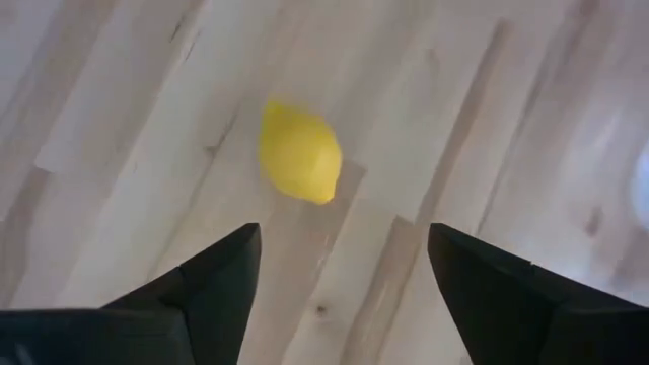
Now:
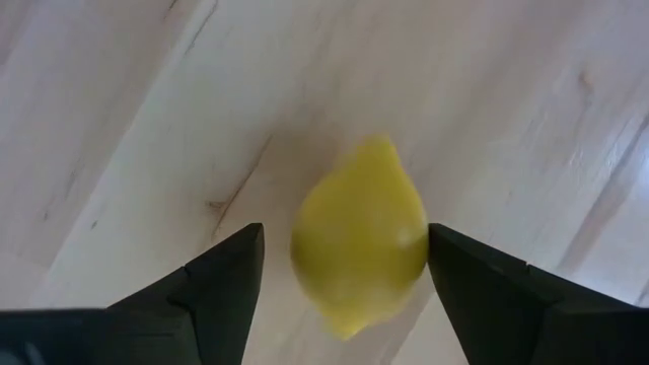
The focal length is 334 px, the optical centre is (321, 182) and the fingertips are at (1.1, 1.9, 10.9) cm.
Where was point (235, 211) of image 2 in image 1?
[221, 154]
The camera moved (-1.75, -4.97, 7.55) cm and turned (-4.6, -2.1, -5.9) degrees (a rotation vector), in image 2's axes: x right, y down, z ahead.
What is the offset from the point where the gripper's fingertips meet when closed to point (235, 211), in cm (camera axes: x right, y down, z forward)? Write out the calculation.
In image 1: (221, 154)
Lens distortion: small
Corrected for the turn = (221, 154) rotated by (4.6, 2.1, 5.9) degrees = (238, 118)
Shift in y = 118 - 211 = -93 px
Pixels from centre = 118 - 182 = -64 px
Depth = (focal length * move down - pixels from centre * move ahead) / shift = (334 * (-4.97) - (-64) * 7.55) / (-93) = (-1659.98 - (-483.2)) / (-93) = -1176.78 / (-93) = 12.7 cm
Right of the camera = (x - centre x) * depth / focal length = (235 - 321) * 12.7 / 334 = -3.3 cm
Down from the camera = (y - centre y) * depth / focal length = (211 - 182) * 12.7 / 334 = 1.1 cm
From the fingertips = (right, down, depth) - fingertips = (-3.3, 1.1, 12.7) - (1.1, 1.9, 10.9) = (-4.4, -0.8, 1.8) cm
Between the fingers? no
